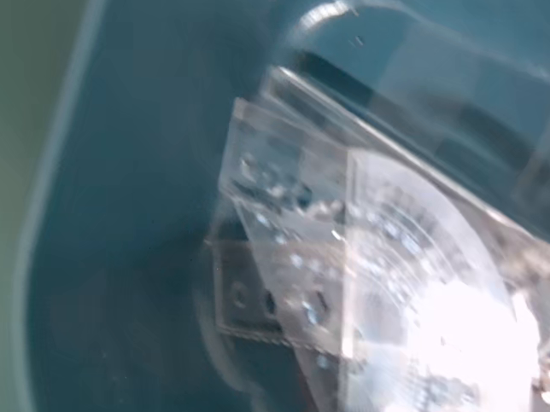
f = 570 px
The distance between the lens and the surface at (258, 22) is one hundred eighty-two millimetres.
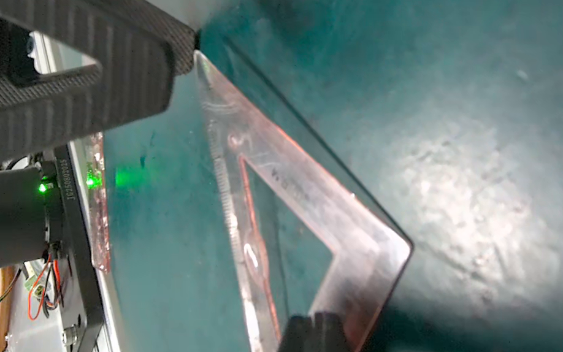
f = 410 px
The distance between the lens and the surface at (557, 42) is sixty-one millimetres.
